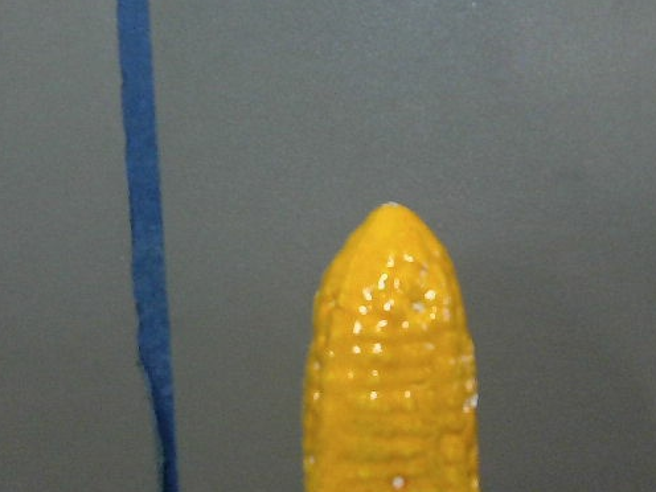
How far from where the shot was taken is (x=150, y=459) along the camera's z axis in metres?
0.177

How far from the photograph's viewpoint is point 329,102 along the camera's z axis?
173 millimetres

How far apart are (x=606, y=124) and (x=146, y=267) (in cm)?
13.5

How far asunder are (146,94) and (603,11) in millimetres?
131

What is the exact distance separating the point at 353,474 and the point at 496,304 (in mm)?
74

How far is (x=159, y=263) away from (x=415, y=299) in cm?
9.0

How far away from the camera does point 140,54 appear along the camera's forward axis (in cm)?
17.8

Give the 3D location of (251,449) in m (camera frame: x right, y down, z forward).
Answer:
(-0.021, 0.057, 0.173)

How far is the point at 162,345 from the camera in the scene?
17.7cm

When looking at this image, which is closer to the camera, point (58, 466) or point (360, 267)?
point (360, 267)

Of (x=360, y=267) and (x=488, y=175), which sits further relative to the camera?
(x=488, y=175)

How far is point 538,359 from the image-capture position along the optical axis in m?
0.165

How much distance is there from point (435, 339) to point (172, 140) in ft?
0.337

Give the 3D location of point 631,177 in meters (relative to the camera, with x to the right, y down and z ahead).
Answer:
(0.082, -0.018, 0.164)

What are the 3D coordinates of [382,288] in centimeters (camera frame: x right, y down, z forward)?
(1.0, 0.8, 11.6)

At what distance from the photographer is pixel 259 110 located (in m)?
0.175

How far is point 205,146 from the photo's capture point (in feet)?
0.578

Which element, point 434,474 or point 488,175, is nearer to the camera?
point 434,474

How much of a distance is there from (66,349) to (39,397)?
0.016 meters

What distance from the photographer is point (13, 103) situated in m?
0.183

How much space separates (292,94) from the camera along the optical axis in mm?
174
